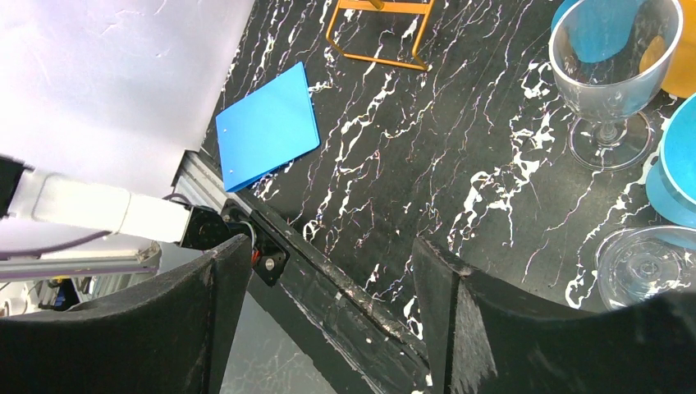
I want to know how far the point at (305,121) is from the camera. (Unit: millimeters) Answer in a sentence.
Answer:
From where the picture was taken, the point at (305,121) is about 584 millimeters away.
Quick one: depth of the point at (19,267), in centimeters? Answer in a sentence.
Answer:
The point at (19,267) appears at a camera distance of 66.2 centimeters.
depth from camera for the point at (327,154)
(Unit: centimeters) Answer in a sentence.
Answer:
The range from the camera to the point at (327,154) is 55.6 centimeters.
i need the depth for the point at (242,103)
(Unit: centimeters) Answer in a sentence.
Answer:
The estimated depth of the point at (242,103) from the camera is 67.1 centimeters.
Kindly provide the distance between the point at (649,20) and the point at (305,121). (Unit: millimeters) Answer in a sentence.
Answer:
The vector from the point at (649,20) to the point at (305,121) has a length of 461 millimeters.
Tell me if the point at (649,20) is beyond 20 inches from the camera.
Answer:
Nope.
